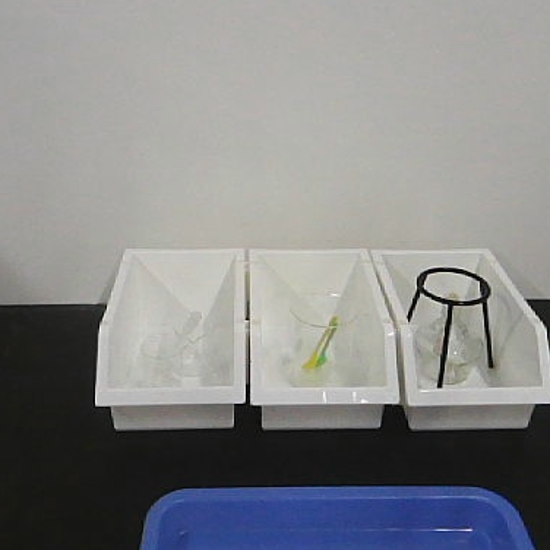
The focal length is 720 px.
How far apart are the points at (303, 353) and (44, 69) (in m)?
0.47
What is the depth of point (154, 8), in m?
0.86
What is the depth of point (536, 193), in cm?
96.9
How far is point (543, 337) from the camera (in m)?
0.77
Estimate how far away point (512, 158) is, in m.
0.95
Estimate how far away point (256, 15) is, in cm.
86.5
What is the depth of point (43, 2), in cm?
85.8
